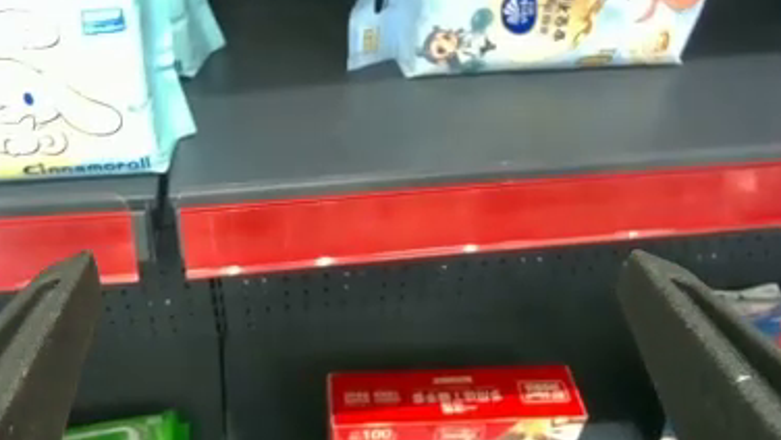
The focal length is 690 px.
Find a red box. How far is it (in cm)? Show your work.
Pixel: (460, 428)
Edges: (332, 435), (583, 426)
Span in the image = √((583 - 332)² + (435 - 426)²) = 251 px
True span ≈ 23.6 cm
Distance = focal length · true span / span in the image = 690 · 23.6 / 251 = 64.9 cm
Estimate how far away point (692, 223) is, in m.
0.417
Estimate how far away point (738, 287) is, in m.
0.927
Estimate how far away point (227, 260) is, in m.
0.391
